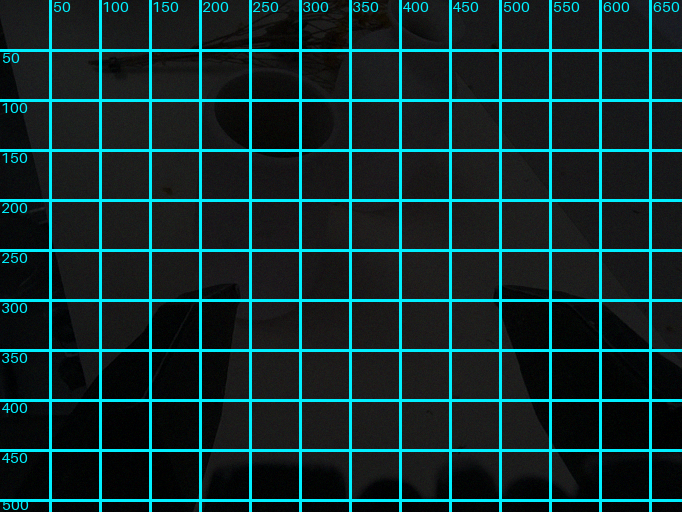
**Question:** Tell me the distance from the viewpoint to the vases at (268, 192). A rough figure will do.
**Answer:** Approximately 17 cm.

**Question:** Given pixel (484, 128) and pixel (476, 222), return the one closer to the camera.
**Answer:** Going with pixel (476, 222).

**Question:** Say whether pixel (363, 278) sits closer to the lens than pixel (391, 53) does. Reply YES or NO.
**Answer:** NO

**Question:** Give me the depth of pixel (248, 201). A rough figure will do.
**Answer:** It's 18 cm away.

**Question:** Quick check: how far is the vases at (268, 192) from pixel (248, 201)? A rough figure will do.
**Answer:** 1 cm or so.

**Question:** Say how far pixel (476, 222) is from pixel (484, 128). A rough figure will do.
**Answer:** Just about 12 cm.

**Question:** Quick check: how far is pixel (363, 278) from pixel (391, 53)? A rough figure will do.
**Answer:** It comes to 15 cm.

